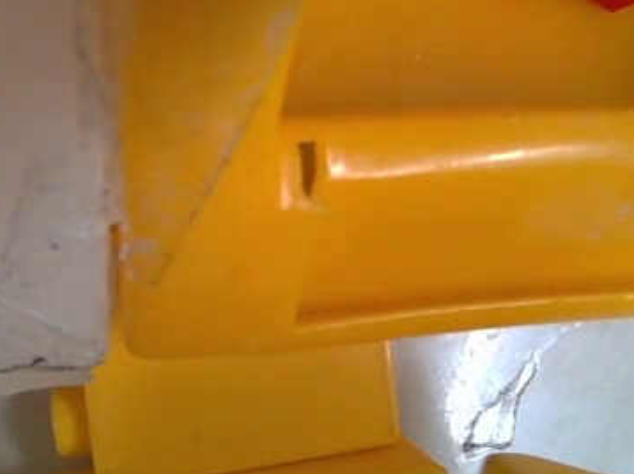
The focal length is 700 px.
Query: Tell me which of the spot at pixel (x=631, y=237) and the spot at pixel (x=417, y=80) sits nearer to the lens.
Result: the spot at pixel (x=631, y=237)
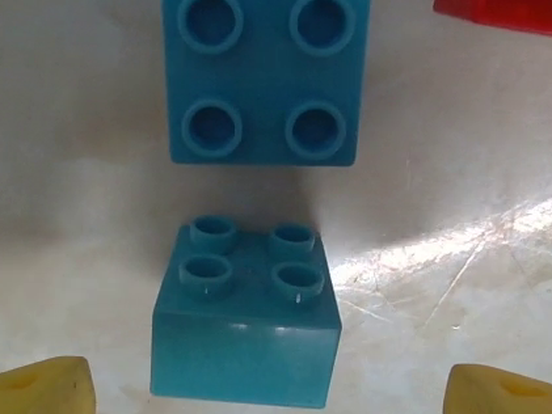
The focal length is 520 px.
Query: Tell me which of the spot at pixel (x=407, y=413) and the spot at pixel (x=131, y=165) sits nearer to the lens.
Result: the spot at pixel (x=131, y=165)
